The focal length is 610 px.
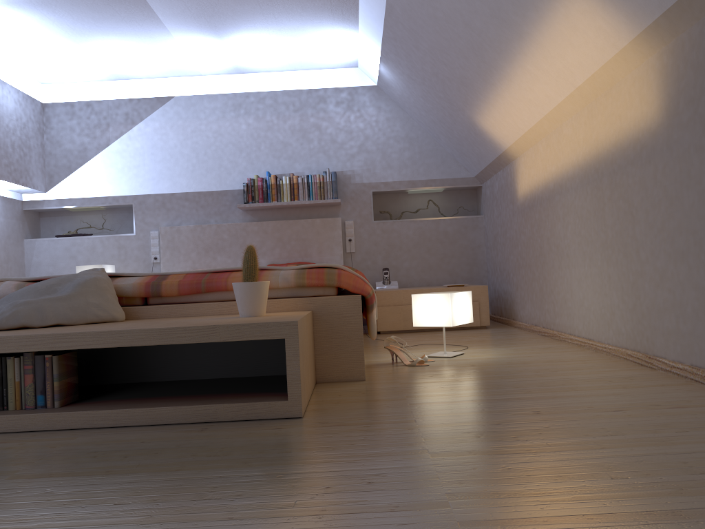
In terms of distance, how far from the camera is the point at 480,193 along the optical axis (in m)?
5.69

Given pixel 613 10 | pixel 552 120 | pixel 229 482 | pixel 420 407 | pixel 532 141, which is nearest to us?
pixel 229 482

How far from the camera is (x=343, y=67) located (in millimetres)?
5633

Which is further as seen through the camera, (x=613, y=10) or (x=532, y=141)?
(x=532, y=141)

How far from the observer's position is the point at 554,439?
1529mm

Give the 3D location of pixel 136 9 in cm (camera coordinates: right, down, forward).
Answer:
(-151, -177, 426)

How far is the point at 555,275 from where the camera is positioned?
368 centimetres

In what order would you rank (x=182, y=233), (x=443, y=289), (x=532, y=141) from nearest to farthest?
1. (x=532, y=141)
2. (x=443, y=289)
3. (x=182, y=233)

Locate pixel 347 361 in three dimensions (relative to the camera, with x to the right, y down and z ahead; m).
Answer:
(-0.02, 0.41, 2.56)

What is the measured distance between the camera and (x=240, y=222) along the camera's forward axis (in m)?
5.51

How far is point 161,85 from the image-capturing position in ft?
18.5

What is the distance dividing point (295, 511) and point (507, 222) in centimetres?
395

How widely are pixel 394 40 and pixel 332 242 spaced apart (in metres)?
1.87

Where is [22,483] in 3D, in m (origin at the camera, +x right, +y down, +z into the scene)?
(-0.76, 0.50, 1.40)

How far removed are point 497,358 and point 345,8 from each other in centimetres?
280

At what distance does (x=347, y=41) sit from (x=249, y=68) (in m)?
1.02

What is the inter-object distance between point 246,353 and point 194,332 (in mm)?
568

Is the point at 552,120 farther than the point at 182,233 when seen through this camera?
No

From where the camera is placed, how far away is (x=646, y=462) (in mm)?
1311

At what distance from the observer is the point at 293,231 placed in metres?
5.51

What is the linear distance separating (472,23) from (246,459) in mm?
2686

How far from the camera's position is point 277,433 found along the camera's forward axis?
1.74 meters
